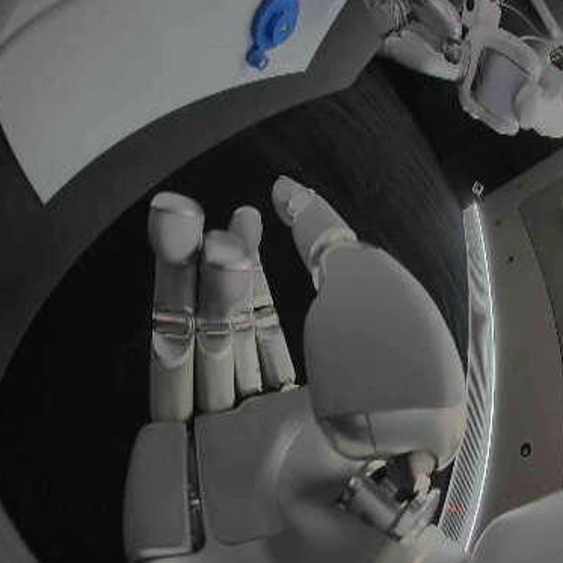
(1) How far off is the point at (462, 190) from whoever took this picture?
A. 2.03 m B. 0.86 m C. 1.32 m
Solution: A.
(2) How far off is the point at (346, 121) from whoever took this picture?
A. 0.18 m B. 0.59 m C. 1.07 m D. 0.33 m
Solution: C.
(3) How far off is the point at (310, 76) from whoever took this picture?
A. 0.19 m B. 0.33 m
Solution: B.
(4) How far off is the point at (141, 144) from whoever took this picture?
A. 0.11 m B. 0.24 m C. 0.16 m
Solution: C.
(5) How far off is the point at (124, 183) from whoever took this picture?
A. 0.36 m B. 0.18 m C. 0.09 m D. 0.73 m
Solution: B.
